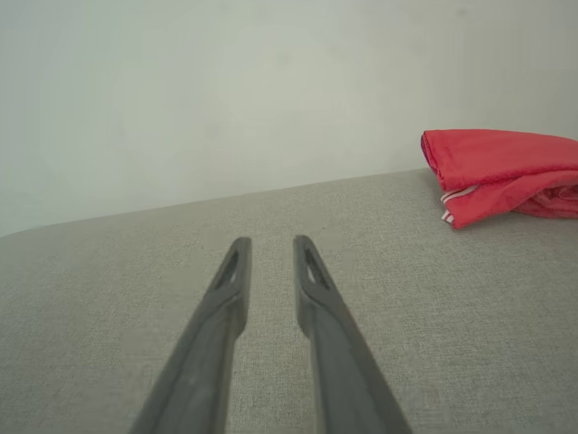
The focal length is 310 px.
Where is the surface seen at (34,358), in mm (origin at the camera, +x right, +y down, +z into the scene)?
(-217, 120, 244)

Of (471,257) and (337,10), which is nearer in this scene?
(471,257)

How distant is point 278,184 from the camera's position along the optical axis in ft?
2.177

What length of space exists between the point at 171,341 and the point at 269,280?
95mm

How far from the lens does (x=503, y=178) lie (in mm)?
296

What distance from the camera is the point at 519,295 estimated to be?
224 mm

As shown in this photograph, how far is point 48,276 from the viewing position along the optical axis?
1.149 ft

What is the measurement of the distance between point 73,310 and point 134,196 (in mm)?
460

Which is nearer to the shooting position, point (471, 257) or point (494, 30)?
point (471, 257)

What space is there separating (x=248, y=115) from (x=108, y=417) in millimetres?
536

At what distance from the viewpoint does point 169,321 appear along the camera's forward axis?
0.253m

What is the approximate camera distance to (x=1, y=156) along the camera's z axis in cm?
68.6

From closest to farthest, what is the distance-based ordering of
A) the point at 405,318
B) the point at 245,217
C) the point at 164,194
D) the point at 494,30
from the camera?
the point at 405,318
the point at 245,217
the point at 494,30
the point at 164,194

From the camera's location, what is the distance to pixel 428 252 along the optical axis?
279mm

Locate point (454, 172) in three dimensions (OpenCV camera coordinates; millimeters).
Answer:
(173, -46, 328)

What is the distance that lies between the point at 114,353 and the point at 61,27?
634mm

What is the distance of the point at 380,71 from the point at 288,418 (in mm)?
566

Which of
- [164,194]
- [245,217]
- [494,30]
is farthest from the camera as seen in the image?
[164,194]

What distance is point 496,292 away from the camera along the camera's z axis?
0.750 ft

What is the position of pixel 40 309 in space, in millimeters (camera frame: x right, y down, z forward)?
(-255, 94, 298)

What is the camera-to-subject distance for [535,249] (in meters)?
0.264

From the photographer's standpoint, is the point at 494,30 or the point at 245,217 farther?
the point at 494,30

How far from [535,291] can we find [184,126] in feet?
2.006
